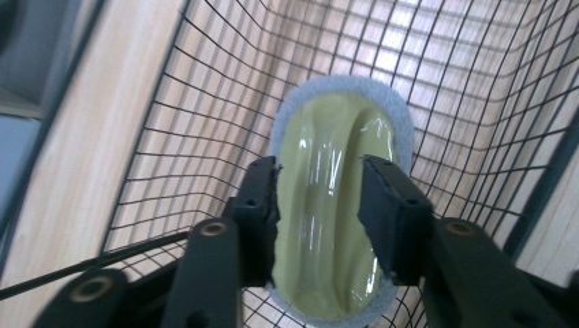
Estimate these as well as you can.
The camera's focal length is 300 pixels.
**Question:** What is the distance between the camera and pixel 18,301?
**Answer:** approximately 28.8 cm

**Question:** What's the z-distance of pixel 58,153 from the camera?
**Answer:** approximately 27.2 cm

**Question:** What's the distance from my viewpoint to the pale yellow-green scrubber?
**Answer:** approximately 12.5 cm

